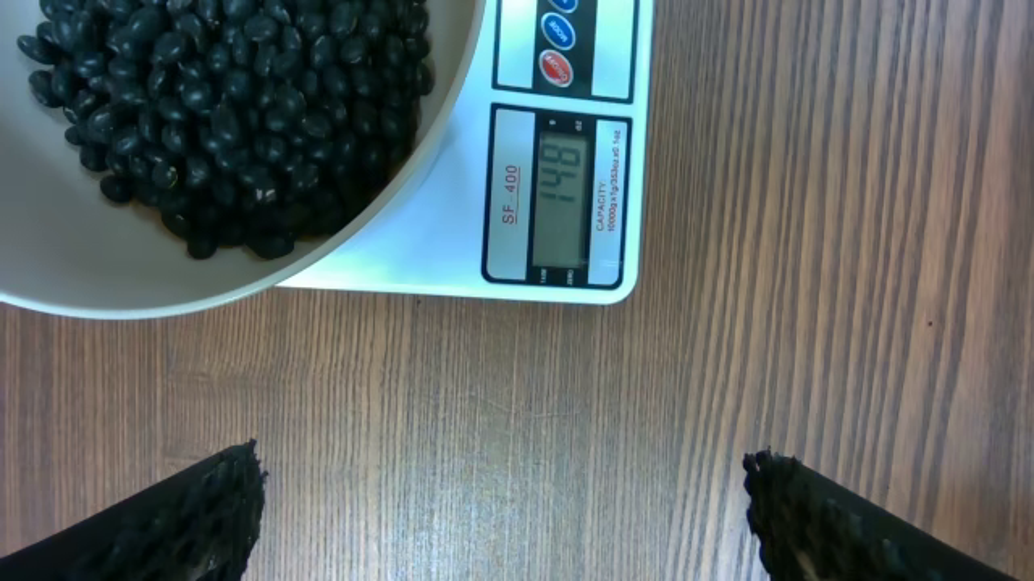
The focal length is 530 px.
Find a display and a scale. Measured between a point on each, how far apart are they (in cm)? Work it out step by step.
Display: at (558, 244), depth ≈ 20.2 cm
Scale: at (514, 228), depth ≈ 19.9 cm
Gap across the image ≈ 1.8 cm
Depth gap = 20.2 - 19.9 = 0.3 cm
Total distance = sqrt(gap across the image^2 + depth gap^2) = sqrt(1.8^2 + 0.3^2) = 1.8 cm
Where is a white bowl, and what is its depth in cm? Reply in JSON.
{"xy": [94, 265], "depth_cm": 14.5}
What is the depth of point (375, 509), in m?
0.221
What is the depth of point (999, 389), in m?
0.229
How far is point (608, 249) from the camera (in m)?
0.204
